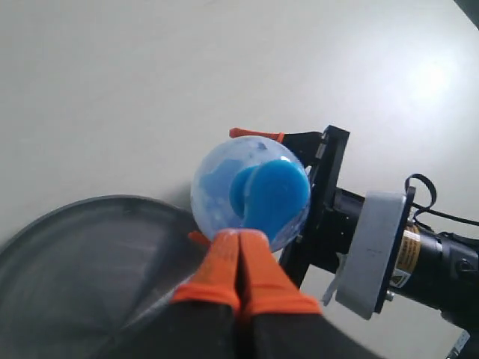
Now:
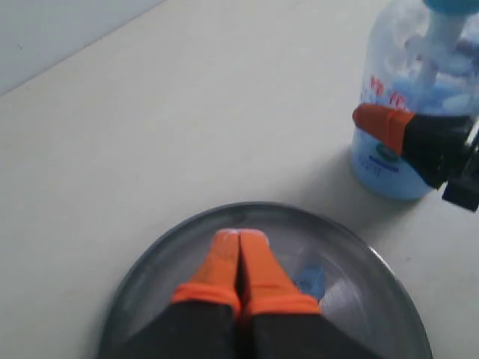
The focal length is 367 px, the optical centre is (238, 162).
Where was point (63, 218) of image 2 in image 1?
out of view
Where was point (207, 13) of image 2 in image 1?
out of view
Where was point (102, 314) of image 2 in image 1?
out of view
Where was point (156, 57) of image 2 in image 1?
[57, 18]
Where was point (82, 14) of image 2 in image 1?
out of view
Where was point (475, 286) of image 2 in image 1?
hidden
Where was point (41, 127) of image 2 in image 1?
out of view
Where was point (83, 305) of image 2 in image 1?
out of view
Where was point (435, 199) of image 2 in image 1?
hidden
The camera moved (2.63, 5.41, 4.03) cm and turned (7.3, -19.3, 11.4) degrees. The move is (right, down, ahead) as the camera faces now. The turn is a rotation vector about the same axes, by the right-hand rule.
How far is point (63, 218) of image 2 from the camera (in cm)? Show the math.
Same point in image 1: out of view, so can't triangulate
Depth ≈ 37.9 cm
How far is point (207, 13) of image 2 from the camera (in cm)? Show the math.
Same point in image 1: out of view, so can't triangulate
Depth ≈ 51.7 cm
